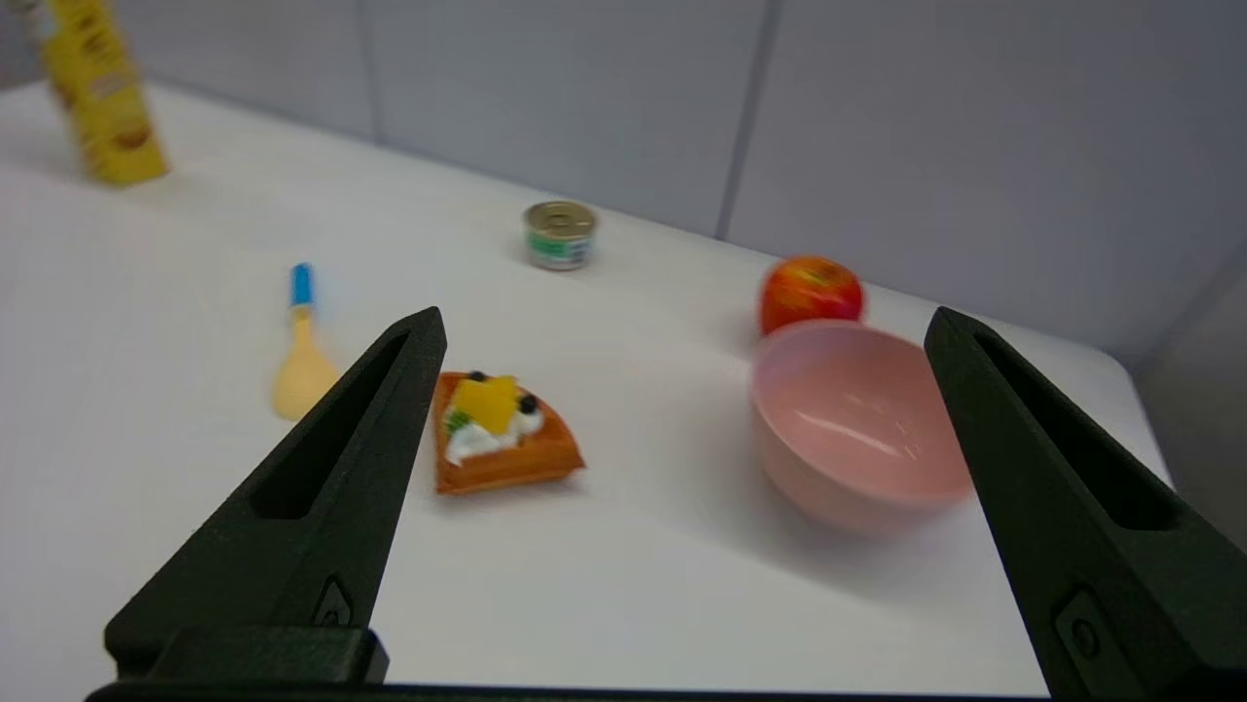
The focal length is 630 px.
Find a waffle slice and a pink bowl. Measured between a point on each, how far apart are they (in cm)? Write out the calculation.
Waffle slice: pixel (502, 433), depth ≈ 37.3 cm
Pink bowl: pixel (857, 429), depth ≈ 44.1 cm
Difference in the image plane ≈ 23.6 cm
Depth difference = 44.1 - 37.3 = 6.8 cm
Distance = √(difference in the image plane² + depth difference²) = √(23.6² + 6.8²) = 24.6 cm
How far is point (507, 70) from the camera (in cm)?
62.2
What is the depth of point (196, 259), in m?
0.547
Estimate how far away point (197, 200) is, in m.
0.623
